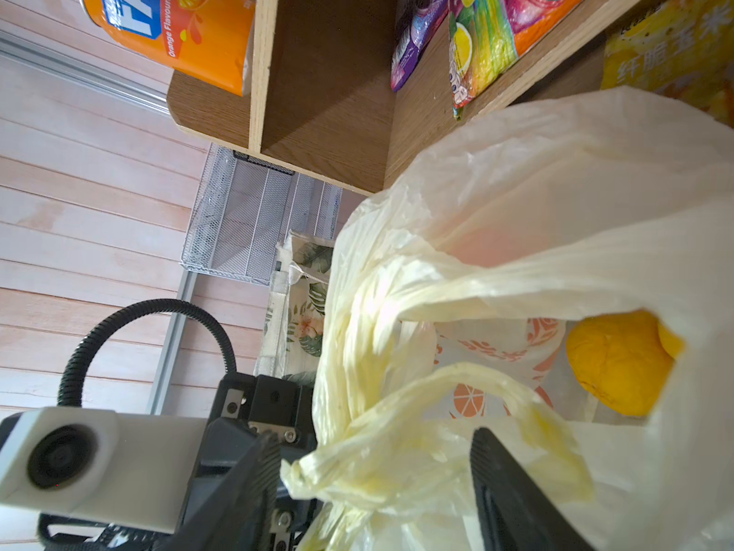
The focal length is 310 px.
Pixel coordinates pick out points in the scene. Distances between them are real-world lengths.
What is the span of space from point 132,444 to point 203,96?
0.29 m

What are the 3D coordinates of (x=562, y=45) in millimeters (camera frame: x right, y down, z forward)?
(103, -113, 158)

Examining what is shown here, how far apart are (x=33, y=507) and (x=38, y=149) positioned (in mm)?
857

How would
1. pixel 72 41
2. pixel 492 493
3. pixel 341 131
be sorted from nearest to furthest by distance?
1. pixel 492 493
2. pixel 341 131
3. pixel 72 41

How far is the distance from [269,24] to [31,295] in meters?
0.80

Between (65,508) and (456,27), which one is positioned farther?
(456,27)

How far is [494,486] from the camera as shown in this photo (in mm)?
77

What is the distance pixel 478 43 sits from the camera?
7.21 inches

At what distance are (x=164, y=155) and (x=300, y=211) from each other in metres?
0.35

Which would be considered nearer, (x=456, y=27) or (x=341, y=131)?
(x=456, y=27)

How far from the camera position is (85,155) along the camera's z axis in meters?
0.69

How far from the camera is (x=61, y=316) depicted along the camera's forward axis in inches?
25.81

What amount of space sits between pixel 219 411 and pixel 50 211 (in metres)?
0.78

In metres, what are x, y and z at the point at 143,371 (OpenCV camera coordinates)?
(-0.496, 0.200, 0.697)

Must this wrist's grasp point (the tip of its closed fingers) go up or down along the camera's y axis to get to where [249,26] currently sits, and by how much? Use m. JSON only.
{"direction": "up", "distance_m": 0.225}

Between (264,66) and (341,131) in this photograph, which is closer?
(264,66)

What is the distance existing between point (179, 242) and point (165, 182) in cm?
13.7

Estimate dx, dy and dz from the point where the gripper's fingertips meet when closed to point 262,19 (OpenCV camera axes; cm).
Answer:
(-5.9, -18.4, 7.7)

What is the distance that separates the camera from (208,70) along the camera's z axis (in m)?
0.24

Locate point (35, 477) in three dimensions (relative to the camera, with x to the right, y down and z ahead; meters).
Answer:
(-0.129, 0.074, 0.123)

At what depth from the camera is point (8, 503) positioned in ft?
0.38

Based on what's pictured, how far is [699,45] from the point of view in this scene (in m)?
0.20

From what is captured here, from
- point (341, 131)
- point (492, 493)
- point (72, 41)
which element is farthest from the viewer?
point (72, 41)

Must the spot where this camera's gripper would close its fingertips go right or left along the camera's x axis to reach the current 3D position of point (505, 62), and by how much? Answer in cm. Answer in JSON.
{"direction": "right", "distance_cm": 8.1}

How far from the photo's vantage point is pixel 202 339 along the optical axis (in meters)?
0.74

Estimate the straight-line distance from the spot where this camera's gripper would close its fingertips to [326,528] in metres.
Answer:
0.07

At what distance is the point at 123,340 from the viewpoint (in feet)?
2.26
